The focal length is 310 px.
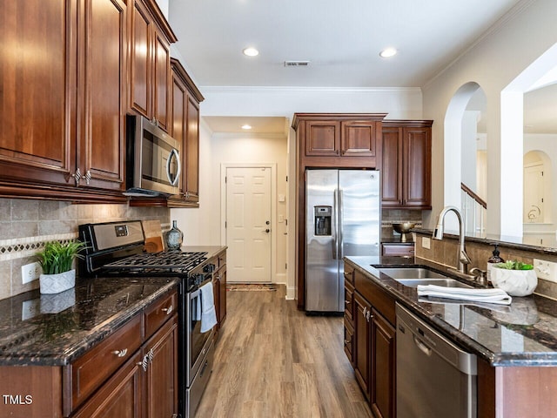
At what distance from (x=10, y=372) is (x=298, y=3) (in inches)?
116

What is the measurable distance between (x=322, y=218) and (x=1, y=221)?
302 cm

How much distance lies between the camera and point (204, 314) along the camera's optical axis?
2057 millimetres

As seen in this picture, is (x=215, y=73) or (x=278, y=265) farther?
(x=278, y=265)

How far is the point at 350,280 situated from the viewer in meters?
2.43

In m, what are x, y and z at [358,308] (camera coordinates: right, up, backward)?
(0.55, -0.69, -2.18)

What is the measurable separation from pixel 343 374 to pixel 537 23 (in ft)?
10.6

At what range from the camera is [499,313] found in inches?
46.3

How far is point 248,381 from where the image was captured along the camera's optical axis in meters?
2.38

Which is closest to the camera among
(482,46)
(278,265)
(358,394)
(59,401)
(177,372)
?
(59,401)

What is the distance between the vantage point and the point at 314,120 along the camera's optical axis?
154 inches

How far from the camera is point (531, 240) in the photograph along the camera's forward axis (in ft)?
6.01

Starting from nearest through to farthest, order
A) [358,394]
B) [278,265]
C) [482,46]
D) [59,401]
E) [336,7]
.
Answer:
1. [59,401]
2. [358,394]
3. [336,7]
4. [482,46]
5. [278,265]

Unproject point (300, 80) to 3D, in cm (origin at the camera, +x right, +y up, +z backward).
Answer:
(30, 172, -420)

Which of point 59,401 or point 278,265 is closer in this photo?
point 59,401

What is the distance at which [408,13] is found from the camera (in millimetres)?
2771

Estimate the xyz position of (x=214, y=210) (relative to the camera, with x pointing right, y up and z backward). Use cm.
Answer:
(-111, -2, -544)

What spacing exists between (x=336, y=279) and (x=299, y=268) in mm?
479

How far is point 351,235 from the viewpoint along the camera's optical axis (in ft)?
12.4

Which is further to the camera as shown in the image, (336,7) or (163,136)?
(336,7)

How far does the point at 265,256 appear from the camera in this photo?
5449 millimetres

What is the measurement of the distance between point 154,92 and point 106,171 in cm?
81

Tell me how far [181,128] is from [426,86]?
349 centimetres
